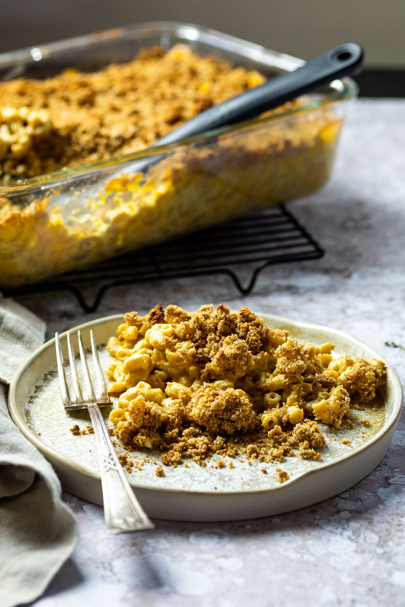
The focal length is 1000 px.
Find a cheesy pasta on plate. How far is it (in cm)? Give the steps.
Pixel: (228, 385)
Edges: (109, 377), (374, 397)
Size in pixels = √((374 - 109)² + (397 - 377)²) = 266 px
True size ≈ 14.8 cm
Depth = focal length · true size / size in pixels = 1000 · 14.8 / 266 = 55.6 cm
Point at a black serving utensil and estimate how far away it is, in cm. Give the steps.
Pixel: (266, 95)
Edges: (130, 168), (363, 51)
Size in pixels = √((363 - 130)² + (168 - 51)²) = 261 px
True size ≈ 19.0 cm
Depth = focal length · true size / size in pixels = 1000 · 19.0 / 261 = 72.8 cm
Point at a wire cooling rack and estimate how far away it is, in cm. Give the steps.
Pixel: (194, 258)
Edges: (5, 294), (308, 233)
Size in pixels = √((308 - 5)² + (294 - 233)²) = 309 px
True size ≈ 24.3 cm
Depth = focal length · true size / size in pixels = 1000 · 24.3 / 309 = 78.6 cm
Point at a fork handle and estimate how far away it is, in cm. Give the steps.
Pixel: (115, 484)
Edges: (91, 405), (130, 530)
Size in pixels = √((130 - 91)² + (530 - 405)²) = 131 px
True size ≈ 6.4 cm
Depth = focal length · true size / size in pixels = 1000 · 6.4 / 131 = 48.9 cm
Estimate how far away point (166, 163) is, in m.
0.710
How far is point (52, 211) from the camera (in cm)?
66.9
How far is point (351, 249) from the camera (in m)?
0.809
